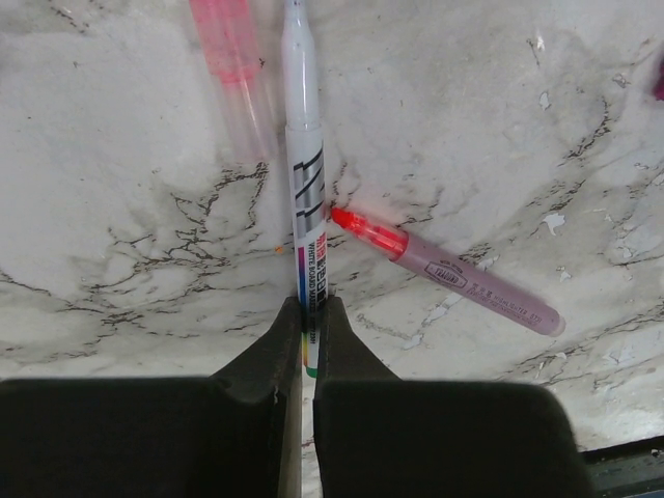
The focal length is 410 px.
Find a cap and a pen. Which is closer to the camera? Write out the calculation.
Cap: at (224, 21), depth ~ 9.6 cm
Pen: at (407, 249), depth ~ 13.0 cm
Depths: 9.6 < 13.0
Closer to the camera: cap
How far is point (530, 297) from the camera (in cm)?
15.4
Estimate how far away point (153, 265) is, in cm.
13.6
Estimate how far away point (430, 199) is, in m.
0.131
